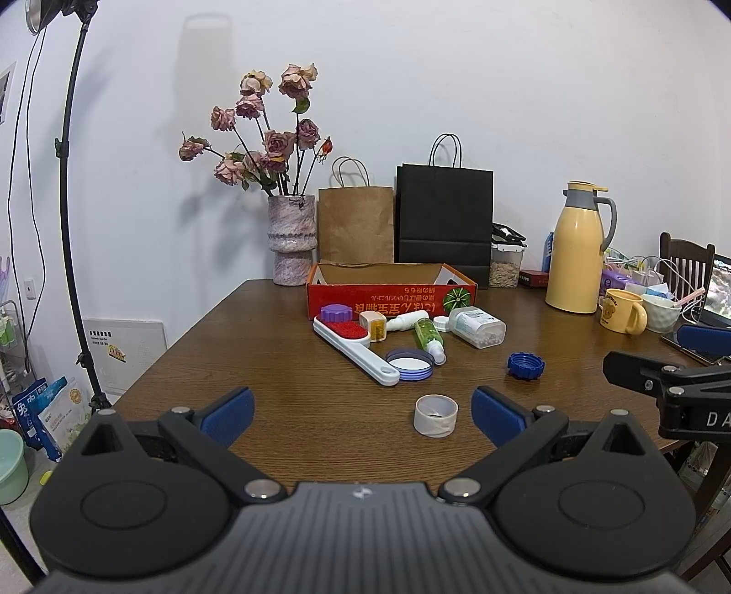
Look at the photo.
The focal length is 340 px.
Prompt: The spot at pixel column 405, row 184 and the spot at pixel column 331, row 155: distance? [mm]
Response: 235mm

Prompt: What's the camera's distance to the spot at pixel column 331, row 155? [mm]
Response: 889mm

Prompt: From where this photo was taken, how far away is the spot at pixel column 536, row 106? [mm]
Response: 838mm

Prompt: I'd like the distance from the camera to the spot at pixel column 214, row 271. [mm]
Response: 978mm

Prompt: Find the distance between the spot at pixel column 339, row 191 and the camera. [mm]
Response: 880mm

